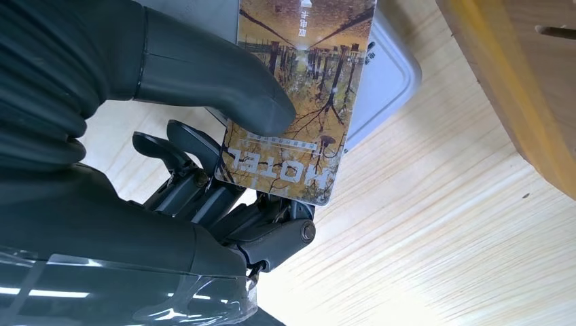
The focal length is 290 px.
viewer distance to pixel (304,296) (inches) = 10
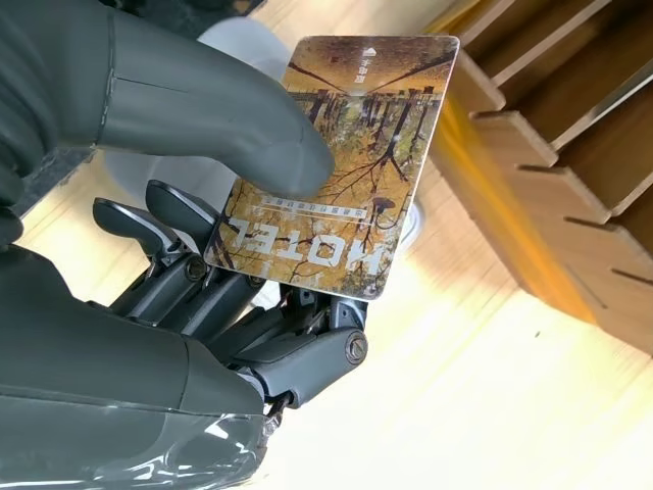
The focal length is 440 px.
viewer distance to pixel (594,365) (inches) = 12
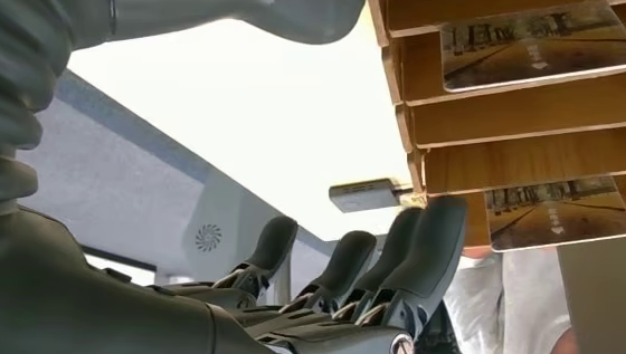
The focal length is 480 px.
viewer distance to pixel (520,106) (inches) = 7
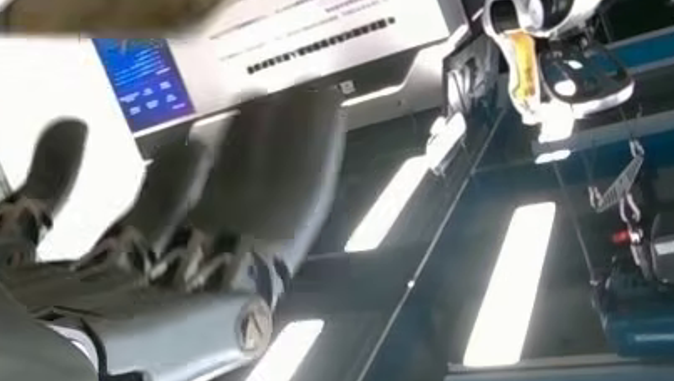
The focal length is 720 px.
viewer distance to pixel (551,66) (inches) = 83
